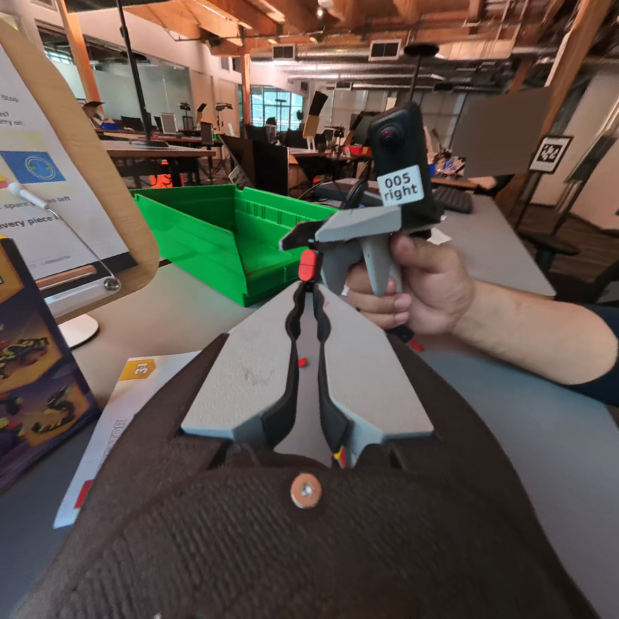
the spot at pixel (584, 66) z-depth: 4307 millimetres
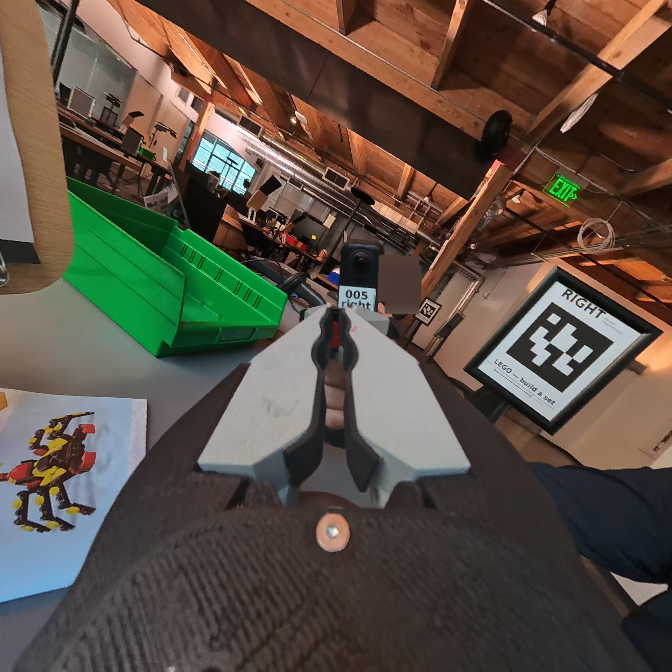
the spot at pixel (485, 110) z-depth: 3269 millimetres
